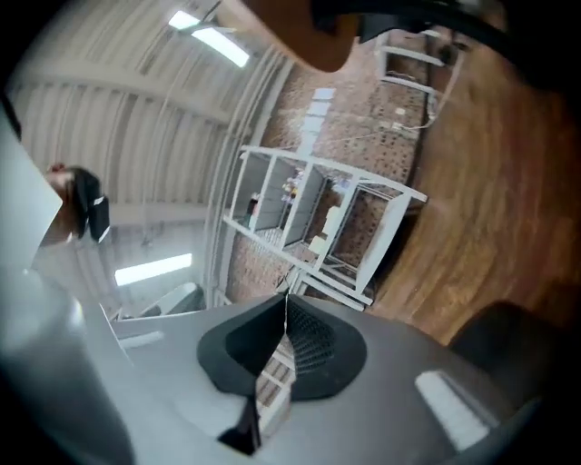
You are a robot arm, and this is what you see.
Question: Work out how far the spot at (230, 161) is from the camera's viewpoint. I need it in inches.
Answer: 79.1 inches

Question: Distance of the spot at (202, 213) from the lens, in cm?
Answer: 198.7 centimeters

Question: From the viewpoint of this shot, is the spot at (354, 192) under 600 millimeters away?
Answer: nope

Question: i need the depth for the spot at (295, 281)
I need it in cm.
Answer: 132.0 centimeters

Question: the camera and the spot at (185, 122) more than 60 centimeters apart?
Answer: yep

